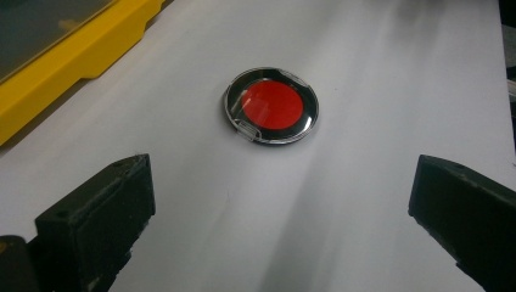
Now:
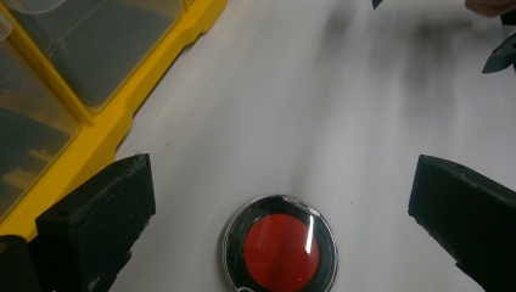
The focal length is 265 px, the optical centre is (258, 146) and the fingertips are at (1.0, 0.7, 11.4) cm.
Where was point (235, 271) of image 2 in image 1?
[234, 113]
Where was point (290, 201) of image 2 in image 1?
[284, 74]
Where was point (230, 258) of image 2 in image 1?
[230, 106]
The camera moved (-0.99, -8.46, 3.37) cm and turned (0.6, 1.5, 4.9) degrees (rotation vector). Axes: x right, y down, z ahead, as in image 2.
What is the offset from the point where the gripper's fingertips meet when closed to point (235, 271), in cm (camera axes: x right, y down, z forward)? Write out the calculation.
Match in image 1: (234, 113)
Lens distortion: small
Without the rotation = (234, 113) rotated by (-0.6, -1.5, -4.9) degrees = (224, 118)
Parallax in y = 118 - 271 = -153 px
Pixels from centre = 118 - 146 = -28 px
Depth = (focal length * move down - pixels from centre * move ahead) / parallax = (265 * (-8.46) - (-28) * 3.37) / (-153) = (-2241.9 - (-94.36)) / (-153) = -2147.54 / (-153) = 14.0 cm
Right of the camera = (x - centre x) * depth / focal length = (235 - 258) * 14.0 / 265 = -1.2 cm
Down from the camera = (y - centre y) * depth / focal length = (271 - 146) * 14.0 / 265 = 6.6 cm
From the fingertips = (right, down, depth) - fingertips = (-1.2, 6.6, 14.0) - (1.0, 0.7, 11.4) = (-2.2, 5.9, 2.6) cm
Between the fingers? no
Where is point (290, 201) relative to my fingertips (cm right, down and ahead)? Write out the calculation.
Match in image 1: (284, 74)
Lens distortion: small
Without the rotation = (284, 74) rotated by (-0.6, -1.5, -4.9) degrees = (271, 75)
Parallax in y = 75 - 201 = -126 px
Pixels from centre = 75 - 146 = -71 px
Depth = (focal length * move down - pixels from centre * move ahead) / parallax = (265 * (-8.46) - (-71) * 3.37) / (-126) = (-2241.9 - (-239.27)) / (-126) = -2002.63 / (-126) = 15.9 cm
Right of the camera = (x - centre x) * depth / focal length = (290 - 258) * 15.9 / 265 = 1.9 cm
Down from the camera = (y - centre y) * depth / focal length = (201 - 146) * 15.9 / 265 = 3.3 cm
From the fingertips = (right, down, depth) - fingertips = (1.9, 3.3, 15.9) - (1.0, 0.7, 11.4) = (0.9, 2.6, 4.5) cm
Between the fingers? no
